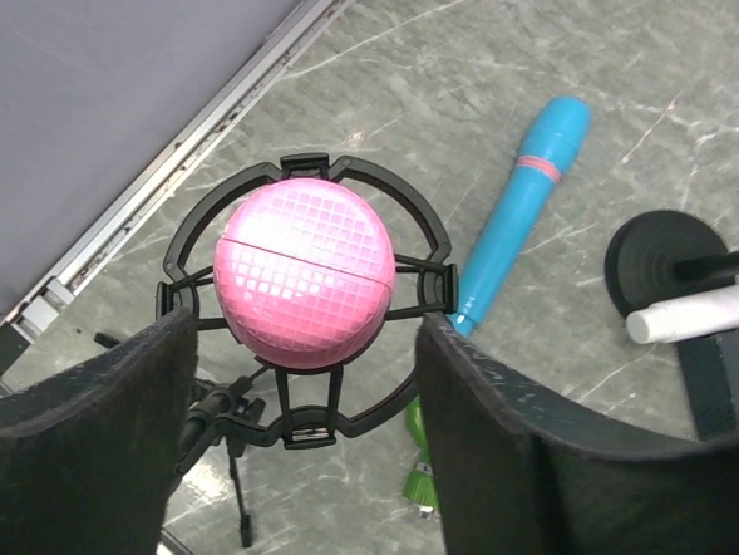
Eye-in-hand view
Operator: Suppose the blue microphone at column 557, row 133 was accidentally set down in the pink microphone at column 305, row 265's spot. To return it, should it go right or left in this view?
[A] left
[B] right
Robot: [B]
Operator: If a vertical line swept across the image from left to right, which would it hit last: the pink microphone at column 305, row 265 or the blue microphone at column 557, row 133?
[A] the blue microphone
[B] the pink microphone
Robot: [A]
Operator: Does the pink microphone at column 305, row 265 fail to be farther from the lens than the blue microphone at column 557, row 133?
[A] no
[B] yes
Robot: [B]
